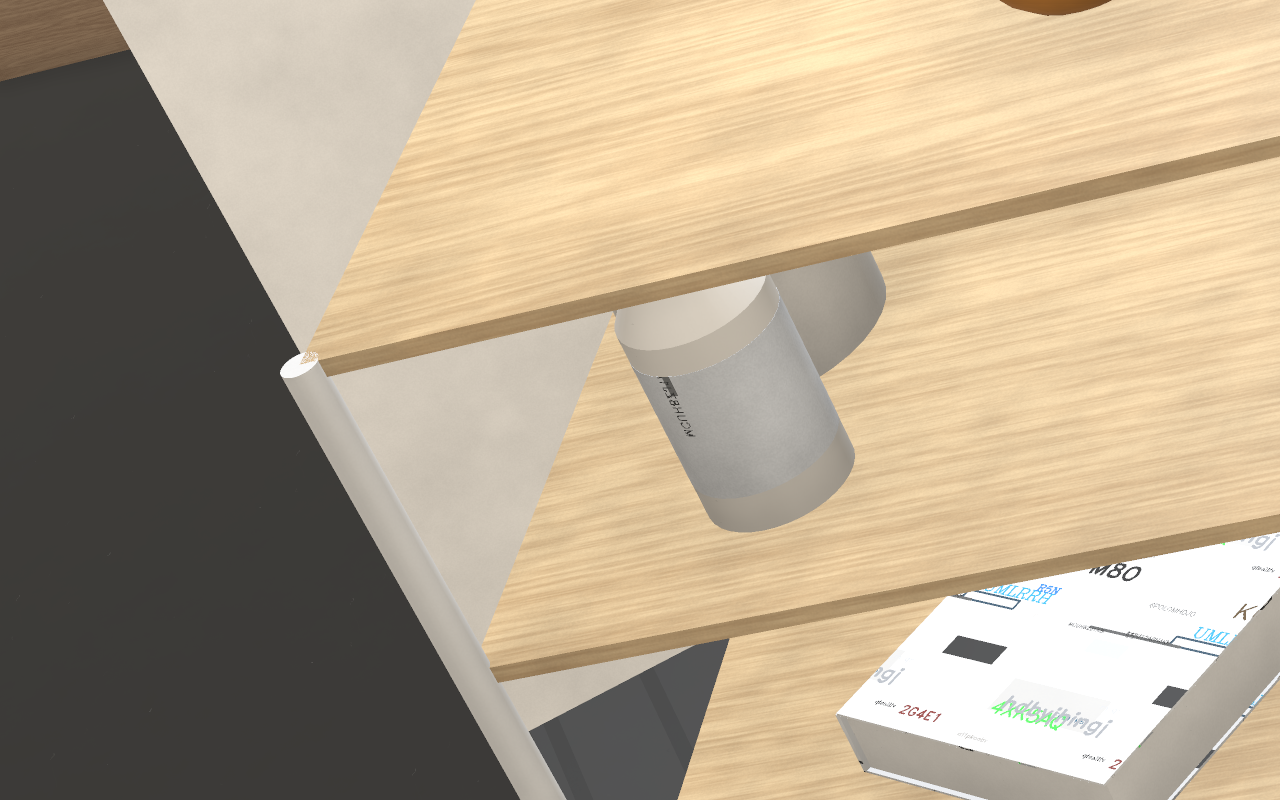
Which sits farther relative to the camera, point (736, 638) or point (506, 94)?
point (736, 638)

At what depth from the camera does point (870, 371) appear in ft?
4.83

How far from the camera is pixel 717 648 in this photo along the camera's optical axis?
1.88 metres

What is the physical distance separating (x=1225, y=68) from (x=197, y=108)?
0.65 meters

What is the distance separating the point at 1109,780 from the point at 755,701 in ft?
0.68

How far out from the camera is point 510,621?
1.44 m

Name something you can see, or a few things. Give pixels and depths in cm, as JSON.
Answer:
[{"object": "bottle", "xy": [739, 402], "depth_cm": 139.2}]

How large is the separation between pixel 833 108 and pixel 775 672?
311 millimetres

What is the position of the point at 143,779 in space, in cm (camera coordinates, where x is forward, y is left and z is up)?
(351.2, 41.4, -31.7)

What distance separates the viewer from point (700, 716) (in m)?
1.84

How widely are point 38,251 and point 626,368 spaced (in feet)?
9.74

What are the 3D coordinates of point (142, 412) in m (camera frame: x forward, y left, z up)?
(4.049, 0.479, -0.012)

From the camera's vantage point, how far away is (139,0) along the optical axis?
1.78 meters

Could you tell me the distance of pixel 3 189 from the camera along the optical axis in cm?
461.3

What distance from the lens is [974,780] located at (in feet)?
4.82

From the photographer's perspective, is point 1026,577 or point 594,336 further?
point 594,336

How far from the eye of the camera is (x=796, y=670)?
1586 mm
